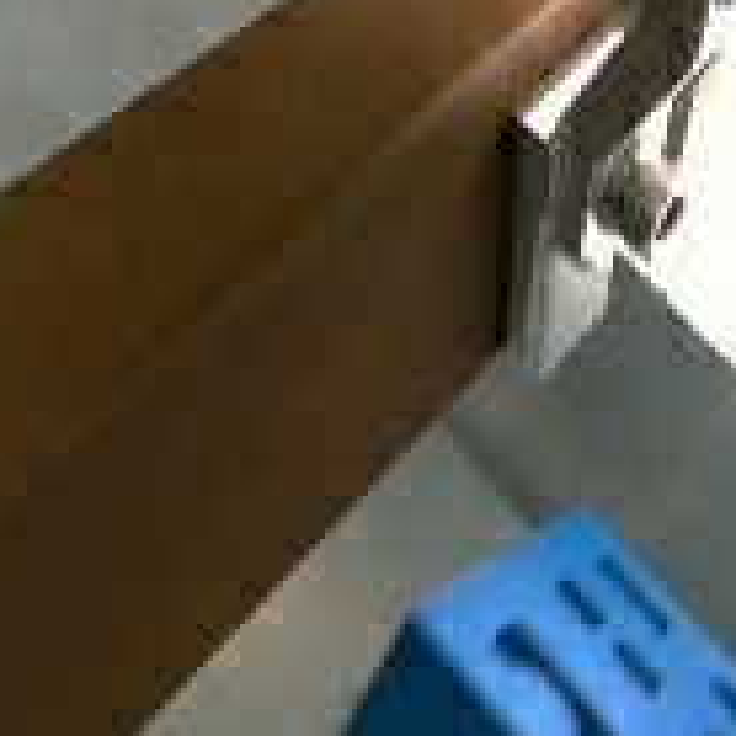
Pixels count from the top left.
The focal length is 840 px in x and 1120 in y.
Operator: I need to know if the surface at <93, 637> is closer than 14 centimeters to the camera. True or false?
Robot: True
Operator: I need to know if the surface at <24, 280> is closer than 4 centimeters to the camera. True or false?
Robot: False
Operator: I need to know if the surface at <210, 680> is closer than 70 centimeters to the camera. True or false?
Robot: True
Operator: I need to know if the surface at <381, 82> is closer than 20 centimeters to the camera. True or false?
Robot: True
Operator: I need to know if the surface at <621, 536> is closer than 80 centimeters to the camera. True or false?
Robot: True
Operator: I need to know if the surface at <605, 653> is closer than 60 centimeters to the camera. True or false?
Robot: True
